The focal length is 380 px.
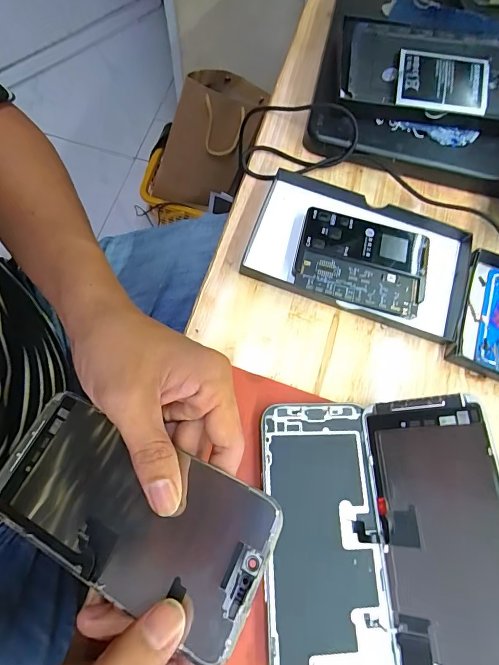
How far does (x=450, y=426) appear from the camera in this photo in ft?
0.76

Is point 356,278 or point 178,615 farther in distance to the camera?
point 356,278

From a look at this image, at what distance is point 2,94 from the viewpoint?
281 millimetres

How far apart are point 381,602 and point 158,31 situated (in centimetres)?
178.1

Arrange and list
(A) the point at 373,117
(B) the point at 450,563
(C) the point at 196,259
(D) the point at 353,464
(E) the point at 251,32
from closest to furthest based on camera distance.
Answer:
(B) the point at 450,563 → (D) the point at 353,464 → (A) the point at 373,117 → (C) the point at 196,259 → (E) the point at 251,32

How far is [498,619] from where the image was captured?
0.20m

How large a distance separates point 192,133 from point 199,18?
36.0cm

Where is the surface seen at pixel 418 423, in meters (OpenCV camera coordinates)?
(0.108, 0.058, 0.243)

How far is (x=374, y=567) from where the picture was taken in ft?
0.78

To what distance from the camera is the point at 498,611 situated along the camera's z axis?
202mm

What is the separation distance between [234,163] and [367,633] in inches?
32.56

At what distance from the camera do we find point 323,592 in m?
0.23

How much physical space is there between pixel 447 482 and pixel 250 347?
5.99 inches

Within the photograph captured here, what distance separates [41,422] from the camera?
23.3 cm

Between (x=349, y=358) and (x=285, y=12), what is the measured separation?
0.83 meters

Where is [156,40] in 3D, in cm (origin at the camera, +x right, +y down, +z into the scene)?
(-34.9, -109.6, 137.5)

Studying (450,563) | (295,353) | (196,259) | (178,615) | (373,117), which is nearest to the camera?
(178,615)

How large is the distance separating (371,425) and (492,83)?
323 millimetres

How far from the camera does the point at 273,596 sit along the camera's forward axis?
0.23m

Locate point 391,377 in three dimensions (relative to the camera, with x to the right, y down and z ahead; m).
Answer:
(0.110, 0.034, 0.293)

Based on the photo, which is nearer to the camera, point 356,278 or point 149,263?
point 356,278

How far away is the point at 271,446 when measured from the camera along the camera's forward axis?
25.7cm

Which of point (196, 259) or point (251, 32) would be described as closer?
point (196, 259)
